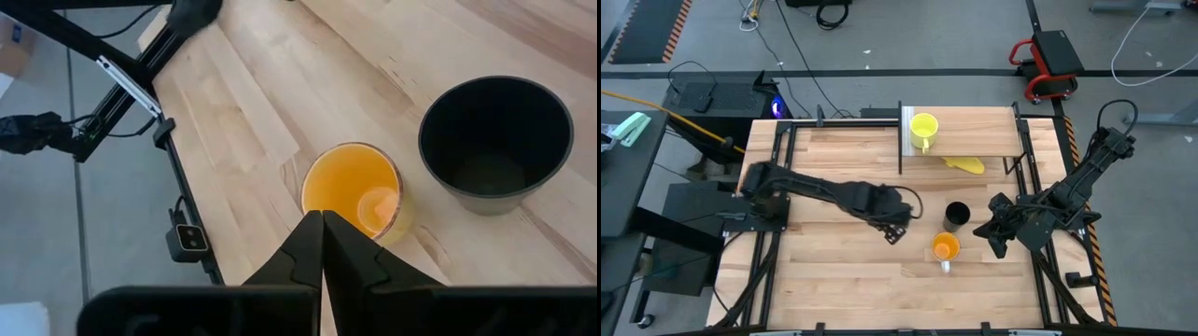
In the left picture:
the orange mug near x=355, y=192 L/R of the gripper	right
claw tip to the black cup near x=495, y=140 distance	23 cm
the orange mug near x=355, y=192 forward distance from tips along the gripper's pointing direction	20 cm
